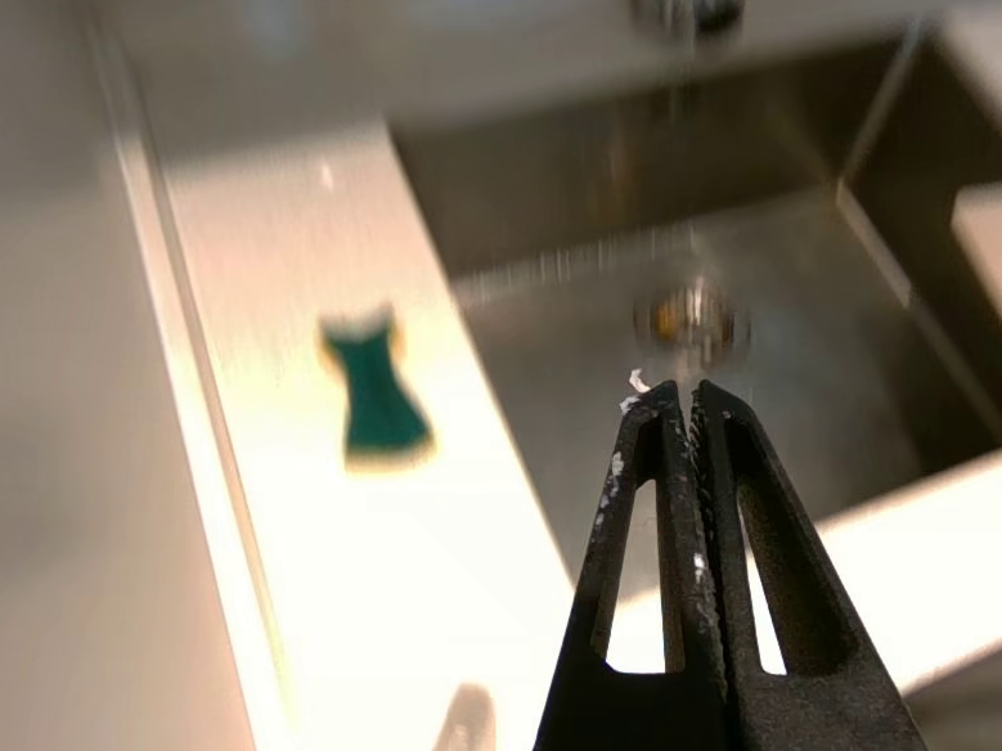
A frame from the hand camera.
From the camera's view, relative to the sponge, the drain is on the right.
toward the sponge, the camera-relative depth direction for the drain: closer
